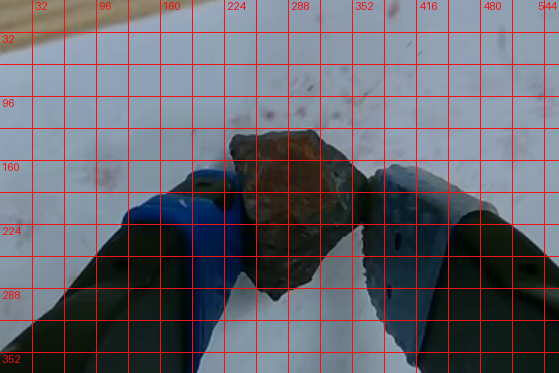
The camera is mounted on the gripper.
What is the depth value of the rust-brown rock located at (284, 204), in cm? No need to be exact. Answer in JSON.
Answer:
{"estimate_cm": 12}
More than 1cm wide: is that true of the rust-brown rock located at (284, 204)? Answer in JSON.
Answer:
{"estimate": true}
